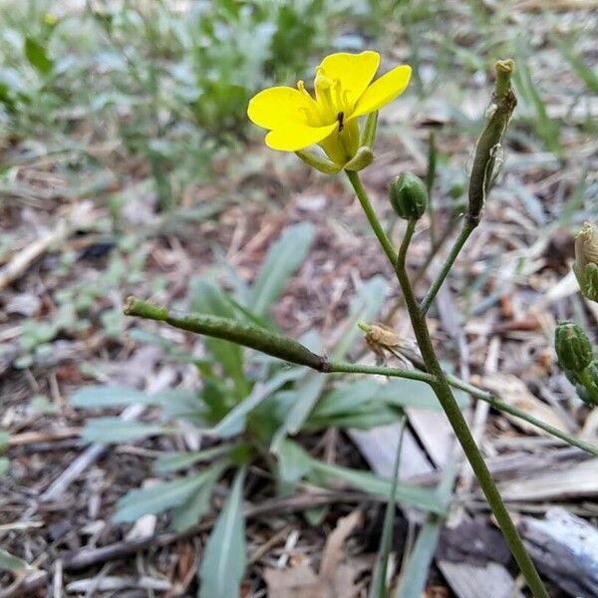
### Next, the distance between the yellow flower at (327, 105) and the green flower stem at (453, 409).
3.8 centimeters

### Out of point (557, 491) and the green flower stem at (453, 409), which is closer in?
the green flower stem at (453, 409)

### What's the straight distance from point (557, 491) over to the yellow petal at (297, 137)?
8.5 centimeters

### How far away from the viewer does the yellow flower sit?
12.1 centimeters

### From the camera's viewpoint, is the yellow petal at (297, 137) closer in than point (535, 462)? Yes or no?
yes

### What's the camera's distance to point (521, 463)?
17.9 centimeters

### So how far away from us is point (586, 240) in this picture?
12.8 centimeters

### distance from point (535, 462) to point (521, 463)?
0.2 centimeters

